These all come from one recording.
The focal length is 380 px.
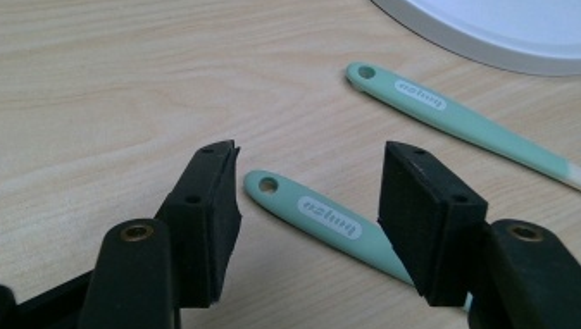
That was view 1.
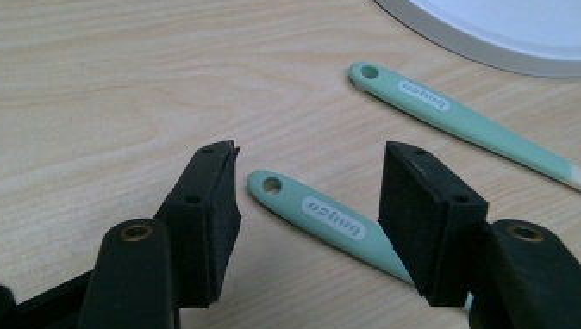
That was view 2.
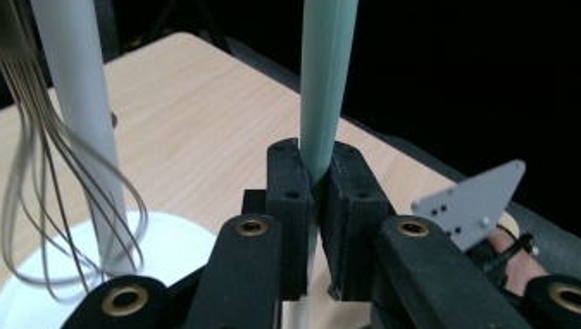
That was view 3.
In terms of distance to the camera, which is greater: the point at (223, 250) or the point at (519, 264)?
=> The point at (519, 264)
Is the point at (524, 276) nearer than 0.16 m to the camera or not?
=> No
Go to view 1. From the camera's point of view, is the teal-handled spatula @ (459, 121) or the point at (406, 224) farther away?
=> The teal-handled spatula @ (459, 121)
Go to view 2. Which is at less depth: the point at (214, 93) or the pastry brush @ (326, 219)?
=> The pastry brush @ (326, 219)
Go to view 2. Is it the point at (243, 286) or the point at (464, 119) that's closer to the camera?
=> The point at (243, 286)
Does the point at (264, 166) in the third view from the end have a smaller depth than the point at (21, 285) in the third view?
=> Yes
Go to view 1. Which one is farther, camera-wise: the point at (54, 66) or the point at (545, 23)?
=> The point at (545, 23)
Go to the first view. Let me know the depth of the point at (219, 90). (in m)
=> 0.162 m
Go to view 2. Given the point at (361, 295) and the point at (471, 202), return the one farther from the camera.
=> The point at (361, 295)
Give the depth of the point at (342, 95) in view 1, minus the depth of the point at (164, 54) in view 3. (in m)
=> -0.416 m
